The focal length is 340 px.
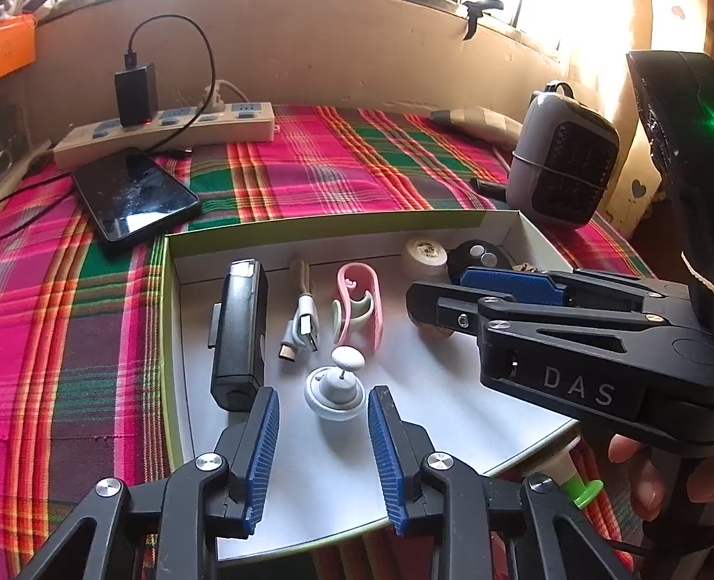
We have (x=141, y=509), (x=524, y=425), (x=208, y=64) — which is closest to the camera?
(x=141, y=509)

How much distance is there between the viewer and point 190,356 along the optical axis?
0.471 feet

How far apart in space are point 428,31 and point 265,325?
0.540 metres

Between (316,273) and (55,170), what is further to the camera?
(55,170)

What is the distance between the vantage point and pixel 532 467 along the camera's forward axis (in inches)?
4.49

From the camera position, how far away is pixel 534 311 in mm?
100

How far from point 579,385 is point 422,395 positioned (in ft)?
0.307

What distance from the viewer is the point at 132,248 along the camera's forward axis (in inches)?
7.31

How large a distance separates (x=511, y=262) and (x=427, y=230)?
8.3cm

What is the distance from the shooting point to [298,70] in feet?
1.403

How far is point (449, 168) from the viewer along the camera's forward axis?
364 mm

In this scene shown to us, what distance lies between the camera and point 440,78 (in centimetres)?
49.5

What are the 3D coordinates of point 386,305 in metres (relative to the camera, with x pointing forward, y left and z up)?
(0.191, -0.016, -0.008)

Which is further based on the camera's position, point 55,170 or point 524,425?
point 55,170

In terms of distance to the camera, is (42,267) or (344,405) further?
(42,267)

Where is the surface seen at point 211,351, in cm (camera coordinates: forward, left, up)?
(14.8, 6.8, -2.9)

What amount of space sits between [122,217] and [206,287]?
0.096 metres

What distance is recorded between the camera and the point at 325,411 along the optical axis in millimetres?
126

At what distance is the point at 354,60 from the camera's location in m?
0.440

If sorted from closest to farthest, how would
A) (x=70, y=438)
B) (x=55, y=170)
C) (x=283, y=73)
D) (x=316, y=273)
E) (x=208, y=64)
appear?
(x=70, y=438) → (x=316, y=273) → (x=55, y=170) → (x=208, y=64) → (x=283, y=73)

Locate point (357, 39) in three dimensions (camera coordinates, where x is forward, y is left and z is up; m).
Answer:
(0.416, -0.012, 0.381)

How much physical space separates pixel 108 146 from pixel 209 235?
242mm

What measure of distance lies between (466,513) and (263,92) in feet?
1.742
